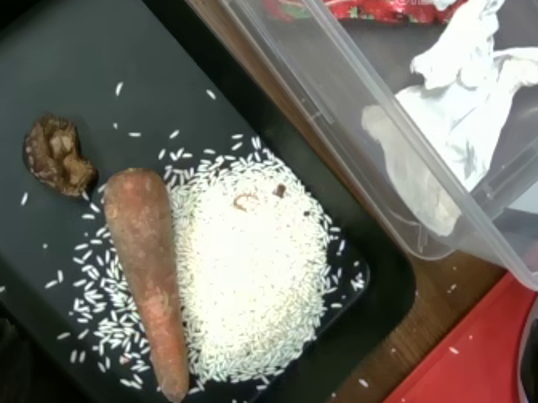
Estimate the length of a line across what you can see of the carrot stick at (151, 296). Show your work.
Actual span ≈ 12.5 cm
Opposite edges: (130, 171), (169, 399)
Span in pixels = √((169 − 130)² + (399 − 171)²) = 231 px
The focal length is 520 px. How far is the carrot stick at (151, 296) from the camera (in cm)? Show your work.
Distance = focal length × actual span ÷ span in pixels = 520 × 12.5 ÷ 231 = 28.1 cm
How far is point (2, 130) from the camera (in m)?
0.28
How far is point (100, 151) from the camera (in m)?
0.29
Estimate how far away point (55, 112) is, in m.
0.28
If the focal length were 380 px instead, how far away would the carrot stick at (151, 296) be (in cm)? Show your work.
Distance = focal length × actual span ÷ span in pixels = 380 × 12.5 ÷ 231 = 20.6 cm
